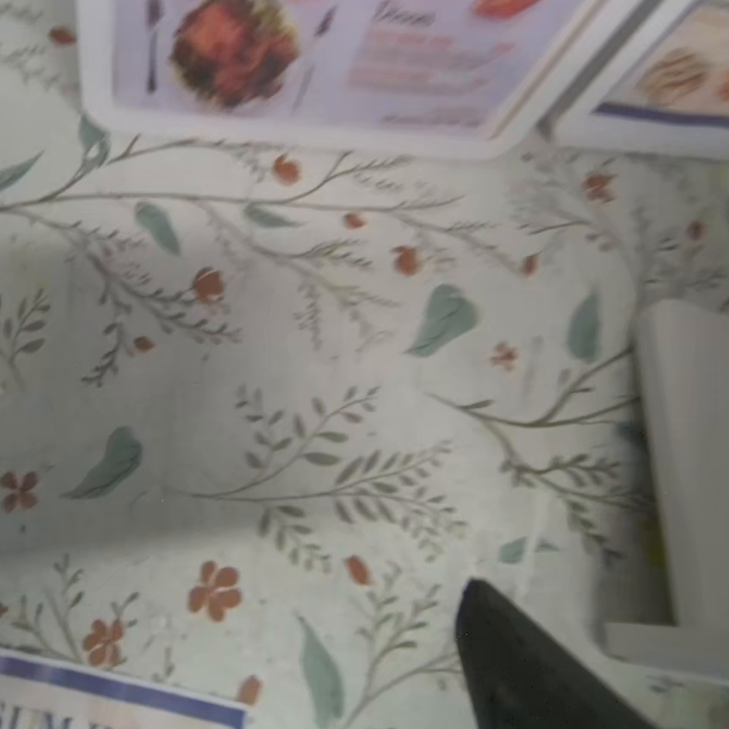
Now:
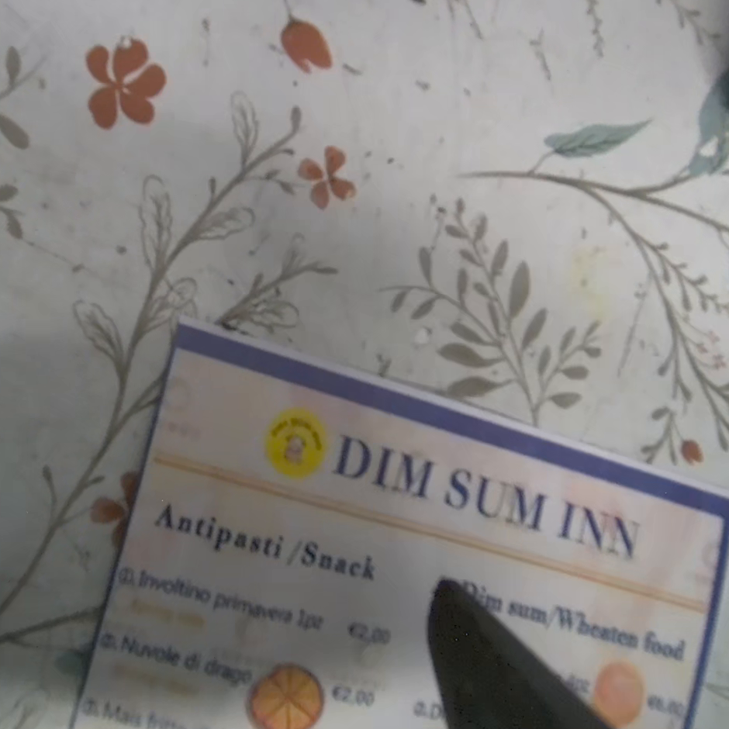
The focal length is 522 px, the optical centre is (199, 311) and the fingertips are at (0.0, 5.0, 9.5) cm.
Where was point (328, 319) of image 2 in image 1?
out of view
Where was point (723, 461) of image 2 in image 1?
[169, 343]
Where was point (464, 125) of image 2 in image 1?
out of view
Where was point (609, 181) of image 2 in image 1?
[23, 199]
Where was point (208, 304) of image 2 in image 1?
out of view
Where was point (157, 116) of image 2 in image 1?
out of view
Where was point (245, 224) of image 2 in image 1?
out of view
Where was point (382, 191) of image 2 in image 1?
out of view
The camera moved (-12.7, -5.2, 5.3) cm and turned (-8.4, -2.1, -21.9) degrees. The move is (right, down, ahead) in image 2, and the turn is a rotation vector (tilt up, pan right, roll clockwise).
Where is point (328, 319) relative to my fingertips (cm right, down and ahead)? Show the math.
Match in image 1: out of view, so can't triangulate
Estimated depth ≈ 10.9 cm
Right of the camera = (x − centre x) × depth / focal length = (328 − 199) × 10.9 / 522 = 2.7 cm
Down from the camera = (y − centre y) × depth / focal length = (319 − 311) × 10.9 / 522 = 0.2 cm
Offset = (right, down, depth) − fingertips = (2.7, 0.2, 10.9) − (0.0, 5.0, 9.5) = (2.7, -4.8, 1.4) cm
Is that point where the fingertips would close? no
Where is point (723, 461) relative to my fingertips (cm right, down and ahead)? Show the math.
Match in image 1: (169, 343)
Lens distortion: small
Corrected for the turn = (169, 343) rotated by (8.4, 2.1, 21.9) degrees = (192, 258)
Parallax in x = 192 − 723 = -531 px
Pixels from centre = 192 − 199 = -7 px
Depth = (focal length × move right − pixels from centre × move ahead) / parallax = (522 × (-12.7) − (-7) × 5.3) / (-531) = (-6629.4 − (-37.1)) / (-531) = -6592.3 / (-531) = 12.4 cm
Right of the camera ≈ 12.5 cm
Down from the camera ≈ 3.3 cm
Offset = (right, down, depth) − fingertips = (12.5, 3.3, 12.4) − (0.0, 5.0, 9.5) = (12.5, -1.7, 2.9) cm
Is that point where the fingertips would close? no
